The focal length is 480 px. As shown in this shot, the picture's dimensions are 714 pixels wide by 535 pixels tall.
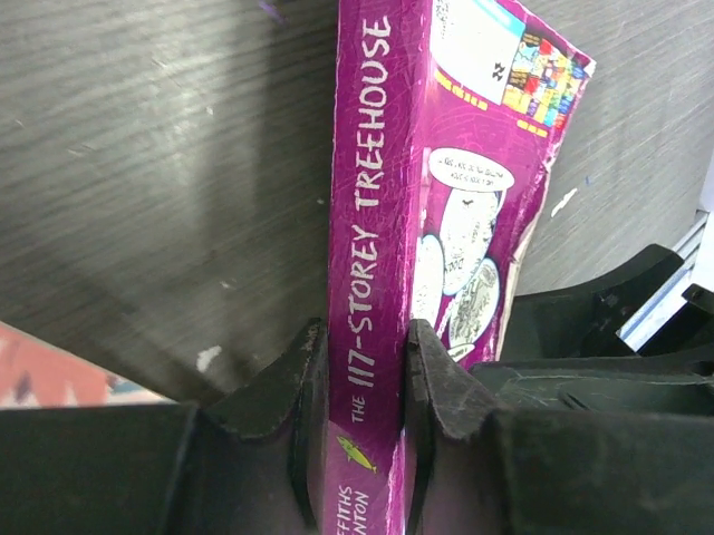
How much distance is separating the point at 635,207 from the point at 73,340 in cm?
39.8

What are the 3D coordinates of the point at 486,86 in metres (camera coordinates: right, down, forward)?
(0.043, -0.060, 0.158)

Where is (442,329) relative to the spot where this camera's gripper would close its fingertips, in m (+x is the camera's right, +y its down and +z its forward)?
(0.031, 0.005, 0.035)

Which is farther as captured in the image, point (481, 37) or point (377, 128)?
point (481, 37)

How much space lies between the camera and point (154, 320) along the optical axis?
15.1cm

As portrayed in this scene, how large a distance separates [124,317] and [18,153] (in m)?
0.053

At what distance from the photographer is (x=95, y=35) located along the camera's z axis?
0.376ft

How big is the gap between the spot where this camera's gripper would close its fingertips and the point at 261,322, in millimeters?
47

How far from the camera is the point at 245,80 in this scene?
0.465ft

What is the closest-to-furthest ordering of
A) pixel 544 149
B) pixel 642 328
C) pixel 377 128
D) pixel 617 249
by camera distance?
pixel 377 128
pixel 544 149
pixel 642 328
pixel 617 249

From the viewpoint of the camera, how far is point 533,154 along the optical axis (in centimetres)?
19.5

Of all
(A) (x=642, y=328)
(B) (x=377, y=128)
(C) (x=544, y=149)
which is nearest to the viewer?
(B) (x=377, y=128)

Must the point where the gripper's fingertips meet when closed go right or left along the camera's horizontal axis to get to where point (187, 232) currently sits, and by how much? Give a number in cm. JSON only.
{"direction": "left", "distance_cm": 5.3}

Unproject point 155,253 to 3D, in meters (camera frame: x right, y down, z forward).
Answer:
(-0.059, -0.004, 0.144)

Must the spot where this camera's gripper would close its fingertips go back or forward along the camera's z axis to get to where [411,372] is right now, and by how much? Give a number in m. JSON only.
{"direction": "back", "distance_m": 0.049}

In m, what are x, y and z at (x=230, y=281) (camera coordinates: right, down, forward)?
(-0.043, 0.005, 0.164)

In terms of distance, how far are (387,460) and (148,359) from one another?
81 mm

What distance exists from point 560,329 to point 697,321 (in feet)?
0.197

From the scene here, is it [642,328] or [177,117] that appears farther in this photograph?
[642,328]

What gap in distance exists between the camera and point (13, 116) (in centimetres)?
11.0

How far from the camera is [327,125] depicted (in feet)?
0.543

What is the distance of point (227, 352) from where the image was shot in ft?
0.570

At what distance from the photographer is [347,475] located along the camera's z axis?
5.44 inches

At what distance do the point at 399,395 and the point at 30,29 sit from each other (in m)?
0.121

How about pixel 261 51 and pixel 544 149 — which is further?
pixel 544 149

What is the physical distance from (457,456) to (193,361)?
0.437 ft

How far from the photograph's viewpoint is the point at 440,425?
0.064 meters
